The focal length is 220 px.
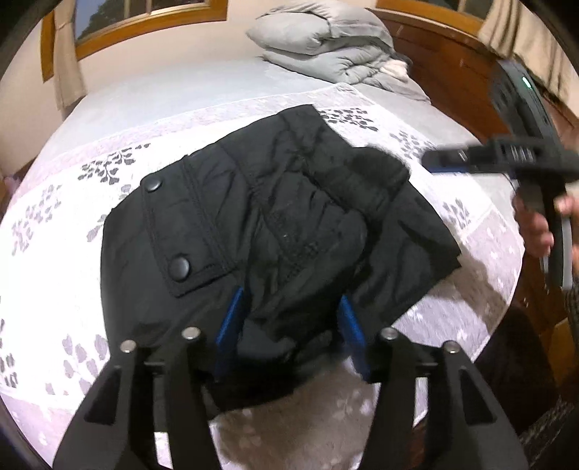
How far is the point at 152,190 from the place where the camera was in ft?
0.524

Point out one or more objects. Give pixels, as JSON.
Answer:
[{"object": "grey duvet", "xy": [337, 40]}, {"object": "patterned bedspread", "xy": [72, 231]}, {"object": "black pants", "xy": [275, 224]}]

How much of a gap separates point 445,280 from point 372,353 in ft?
0.842

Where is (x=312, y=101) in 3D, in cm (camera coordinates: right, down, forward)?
(6.9, -42.5, 58.9)

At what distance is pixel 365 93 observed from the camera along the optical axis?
2.390 ft

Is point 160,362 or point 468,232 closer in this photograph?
point 160,362

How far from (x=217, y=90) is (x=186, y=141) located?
405 millimetres

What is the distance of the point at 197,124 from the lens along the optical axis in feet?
1.462

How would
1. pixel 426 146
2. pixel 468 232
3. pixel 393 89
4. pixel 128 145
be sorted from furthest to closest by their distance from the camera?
pixel 393 89, pixel 426 146, pixel 128 145, pixel 468 232

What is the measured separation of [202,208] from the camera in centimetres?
15.3

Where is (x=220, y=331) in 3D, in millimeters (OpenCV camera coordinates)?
(-27, 37, 79)

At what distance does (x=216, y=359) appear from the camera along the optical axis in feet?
0.220

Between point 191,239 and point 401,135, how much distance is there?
1.902ft

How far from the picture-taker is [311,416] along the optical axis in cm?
14.5

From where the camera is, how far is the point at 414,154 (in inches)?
17.19

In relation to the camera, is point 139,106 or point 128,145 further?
point 139,106

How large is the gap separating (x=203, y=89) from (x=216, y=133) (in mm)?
434

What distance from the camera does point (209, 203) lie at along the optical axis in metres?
0.154
